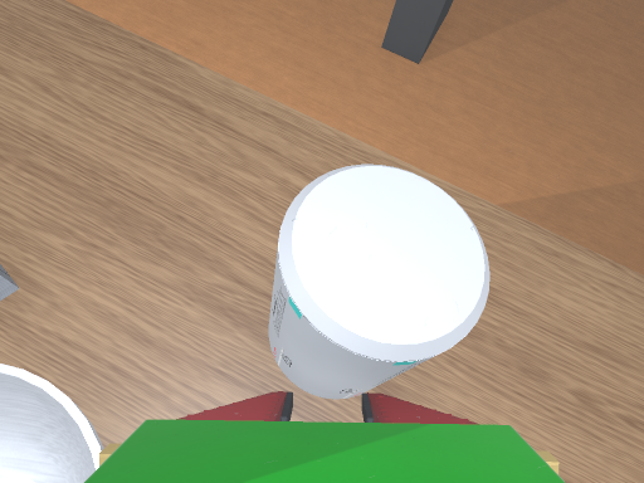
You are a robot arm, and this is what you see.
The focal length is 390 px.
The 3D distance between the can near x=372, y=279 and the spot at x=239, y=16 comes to 189 cm.
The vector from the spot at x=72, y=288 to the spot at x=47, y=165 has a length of 9 cm.
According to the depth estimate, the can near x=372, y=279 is 12 cm from the camera.
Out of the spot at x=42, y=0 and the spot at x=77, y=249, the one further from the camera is the spot at x=42, y=0.
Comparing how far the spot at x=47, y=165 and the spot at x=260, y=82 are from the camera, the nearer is the spot at x=47, y=165.
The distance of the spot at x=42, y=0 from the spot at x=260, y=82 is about 129 cm.
